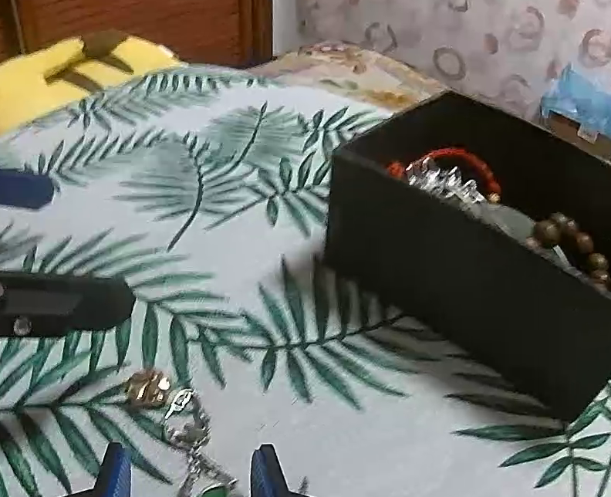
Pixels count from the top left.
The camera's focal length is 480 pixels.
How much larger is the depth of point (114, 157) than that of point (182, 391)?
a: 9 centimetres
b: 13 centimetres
b
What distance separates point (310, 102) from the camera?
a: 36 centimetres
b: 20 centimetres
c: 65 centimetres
a
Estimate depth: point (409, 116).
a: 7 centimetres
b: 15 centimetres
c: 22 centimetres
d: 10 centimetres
c
